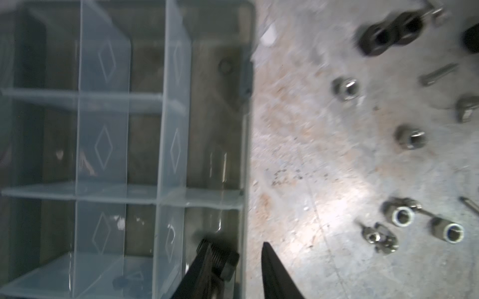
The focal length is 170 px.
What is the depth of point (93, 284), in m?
0.13
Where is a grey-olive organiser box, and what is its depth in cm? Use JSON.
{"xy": [115, 139], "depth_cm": 16.1}
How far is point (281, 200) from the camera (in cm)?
18.0
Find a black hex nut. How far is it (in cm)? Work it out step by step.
Pixel: (376, 39)
Edge pixels: (366, 29), (386, 49)
Size in pixels = √((386 - 366)² + (49 - 29)²) = 28 px
True size ≈ 2.5 cm
Depth = focal length × true size / size in pixels = 170 × 2.5 / 28 = 15.2 cm
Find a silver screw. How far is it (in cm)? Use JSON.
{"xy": [428, 79], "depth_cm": 16.3}
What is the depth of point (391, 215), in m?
0.17
